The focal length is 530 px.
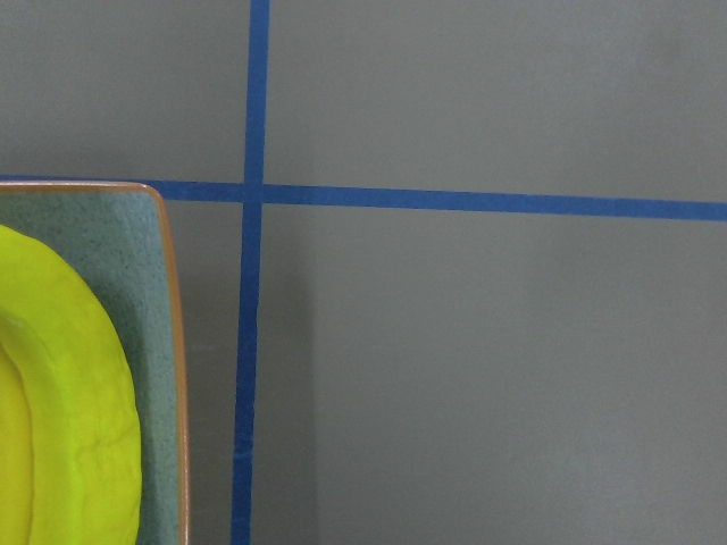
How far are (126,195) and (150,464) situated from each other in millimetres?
115

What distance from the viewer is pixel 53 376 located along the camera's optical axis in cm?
20.0

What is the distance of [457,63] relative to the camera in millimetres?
284

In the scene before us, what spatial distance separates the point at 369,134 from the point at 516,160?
0.080 meters

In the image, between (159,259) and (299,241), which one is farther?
(299,241)

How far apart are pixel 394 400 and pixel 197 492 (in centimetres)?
11.4

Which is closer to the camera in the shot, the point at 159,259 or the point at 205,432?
the point at 159,259

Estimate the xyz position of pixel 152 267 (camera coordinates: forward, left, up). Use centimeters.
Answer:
(21.9, 8.8, 0.3)

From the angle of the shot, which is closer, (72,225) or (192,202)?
(72,225)

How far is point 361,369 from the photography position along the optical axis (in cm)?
28.1

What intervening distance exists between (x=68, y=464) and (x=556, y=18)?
1.036ft

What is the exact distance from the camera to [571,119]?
0.287 m

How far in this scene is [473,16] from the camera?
11.19 inches

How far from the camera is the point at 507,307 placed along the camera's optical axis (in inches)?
11.22

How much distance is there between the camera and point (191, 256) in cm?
27.7

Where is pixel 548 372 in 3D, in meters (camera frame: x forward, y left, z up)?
(0.286, -0.100, -0.053)

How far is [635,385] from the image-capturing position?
0.288m

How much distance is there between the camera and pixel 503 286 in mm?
285

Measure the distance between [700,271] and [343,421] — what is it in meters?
0.212

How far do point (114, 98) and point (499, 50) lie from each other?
20.6cm

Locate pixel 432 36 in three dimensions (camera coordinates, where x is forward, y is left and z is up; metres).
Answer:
(0.283, -0.037, 0.128)
